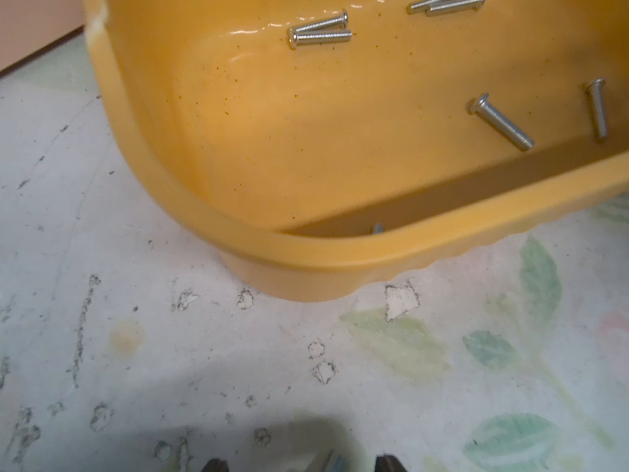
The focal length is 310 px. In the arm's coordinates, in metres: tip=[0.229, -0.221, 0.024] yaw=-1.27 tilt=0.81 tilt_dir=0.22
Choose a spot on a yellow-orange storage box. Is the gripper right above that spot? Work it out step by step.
Yellow-orange storage box: pixel (300, 255)
Where the gripper would land: (299, 450)
Gap right in the picture ≈ -0.005 m
Gap up in the picture ≈ 0.041 m
Picture right, in the arm's axes = (cos(yaw), sin(yaw)) = (cos(-1.27), sin(-1.27)) = (0.296, -0.955)
Picture up, in the arm's axes = (-sin(yaw), cos(yaw)) = (0.955, 0.296)
Move = gap right * picture right + gap up * picture up = -0.005 * (0.296, -0.955) + 0.041 * (0.955, 0.296) = (0.038, 0.017) m
Target = tip + move = (0.229, -0.221) + (0.038, 0.017) = (0.267, -0.204) m
Distance to move = sqrt(0.038^2 + 0.017^2) = 0.042 m
Lined up (within 0.02 m)? 0.042 >= 0.02, so no
